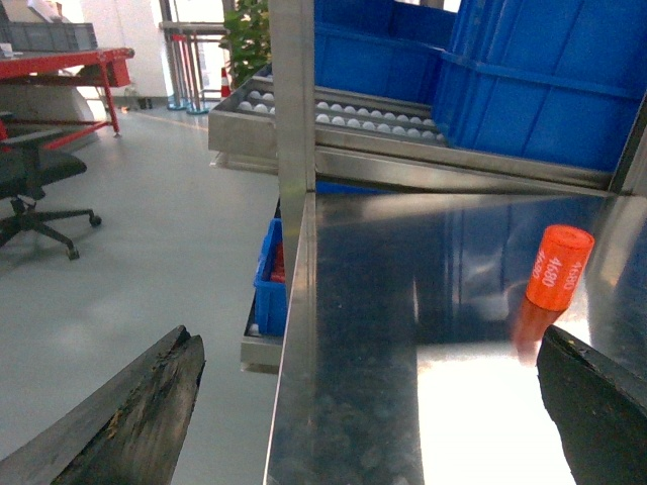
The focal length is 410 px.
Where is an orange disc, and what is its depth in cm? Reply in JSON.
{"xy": [567, 245], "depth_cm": 41.2}
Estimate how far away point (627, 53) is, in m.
0.715
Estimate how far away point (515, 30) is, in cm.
71.0
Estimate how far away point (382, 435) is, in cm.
30.9
